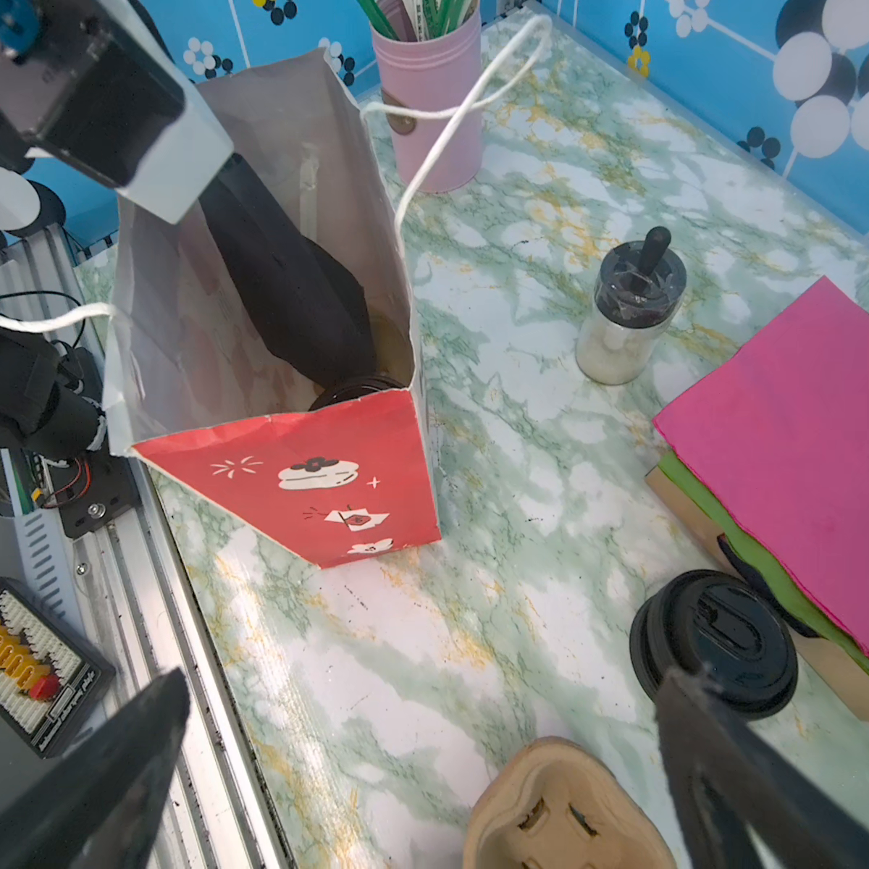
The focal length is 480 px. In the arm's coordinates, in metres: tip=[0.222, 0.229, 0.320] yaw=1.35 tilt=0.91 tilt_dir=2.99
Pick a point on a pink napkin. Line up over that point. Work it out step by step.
Pink napkin: at (822, 421)
Where the gripper would land: (447, 670)
Error right in the picture ~ 0.283 m
Error up in the picture ~ 0.155 m
Picture right, in the arm's axes = (cos(yaw), sin(yaw)) = (cos(1.35), sin(1.35)) = (0.219, 0.976)
Picture up, in the arm's axes = (-sin(yaw), cos(yaw)) = (-0.976, 0.219)
Move = error right * picture right + error up * picture up = 0.283 * (0.219, 0.976) + 0.155 * (-0.976, 0.219) = (-0.089, 0.310) m
Target = tip + move = (0.222, 0.229) + (-0.089, 0.310) = (0.133, 0.539) m
Length of the move = sqrt((-0.089)**2 + 0.310**2) = 0.323 m
Lined up already (within 0.02 m)? 0.323 >= 0.02, so no
